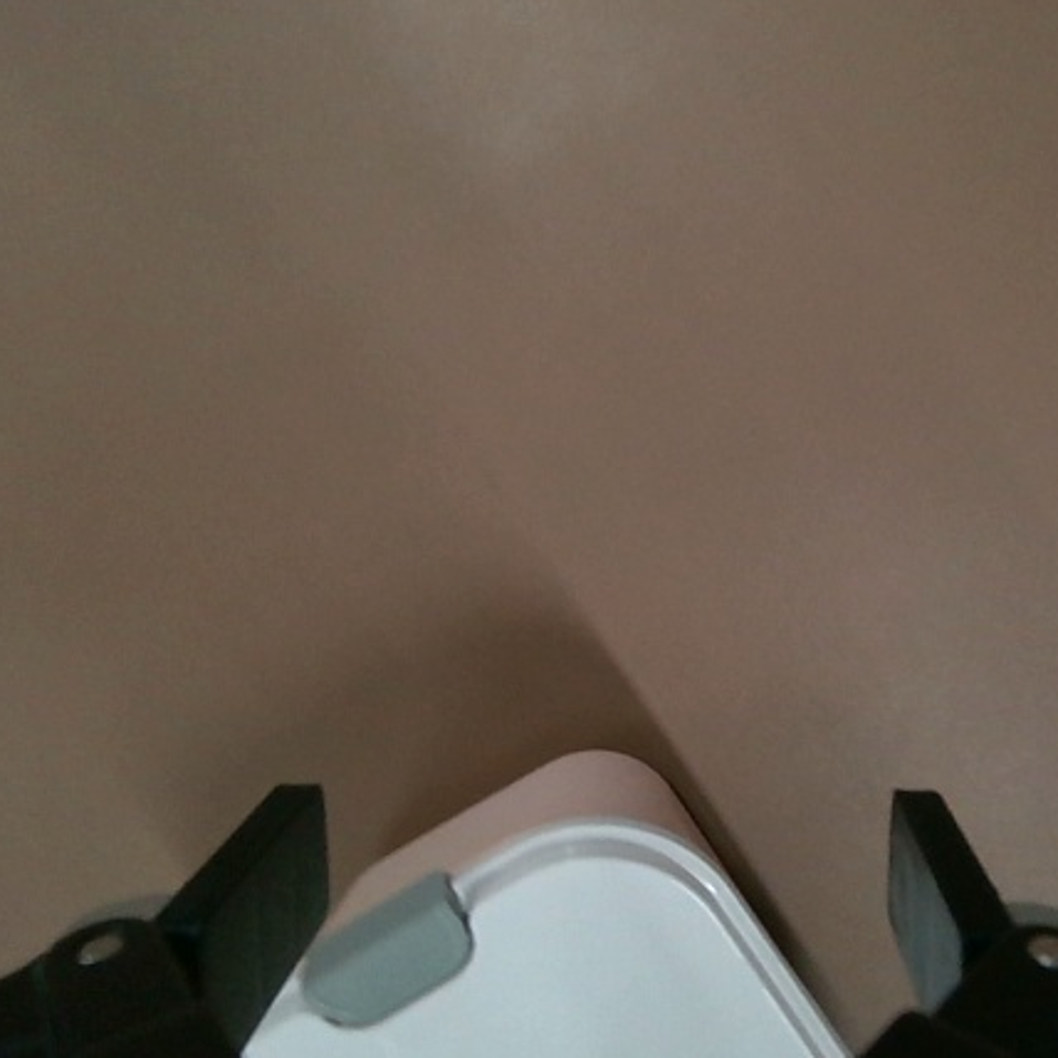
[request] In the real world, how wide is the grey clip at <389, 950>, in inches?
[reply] Roughly 1.5 inches.
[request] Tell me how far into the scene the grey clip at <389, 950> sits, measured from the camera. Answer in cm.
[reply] 34.5 centimetres from the camera.
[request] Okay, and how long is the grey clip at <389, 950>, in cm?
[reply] 6.7 centimetres, roughly.
